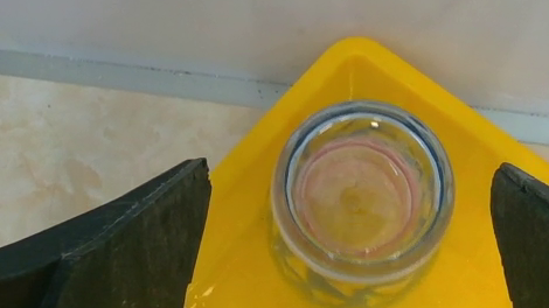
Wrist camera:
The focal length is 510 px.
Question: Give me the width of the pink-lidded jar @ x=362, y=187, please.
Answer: 0.060 m

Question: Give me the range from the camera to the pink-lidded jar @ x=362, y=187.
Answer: 0.184 m

